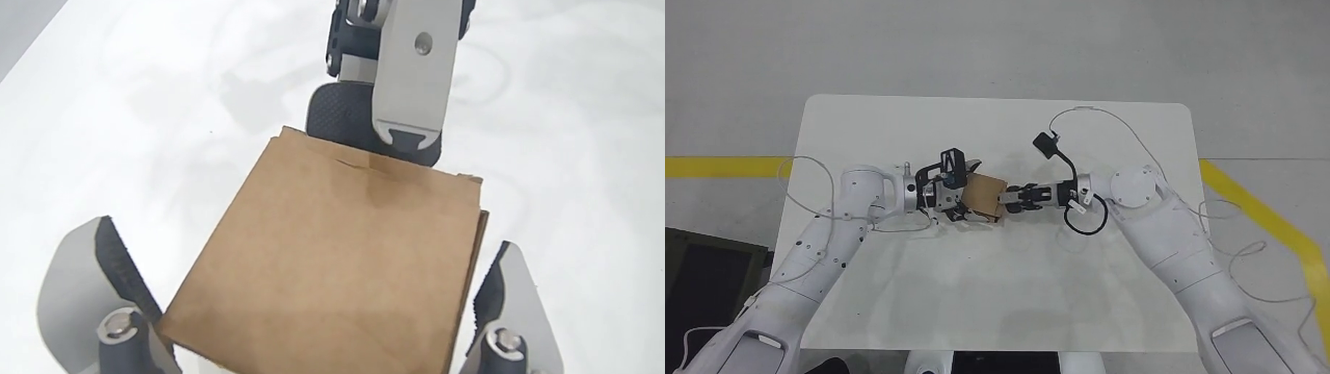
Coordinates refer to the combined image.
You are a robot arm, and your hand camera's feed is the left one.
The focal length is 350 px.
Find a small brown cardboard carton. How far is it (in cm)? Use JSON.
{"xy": [327, 274], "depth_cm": 10.5}
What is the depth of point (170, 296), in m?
0.185
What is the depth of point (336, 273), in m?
0.106
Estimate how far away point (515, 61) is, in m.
0.278
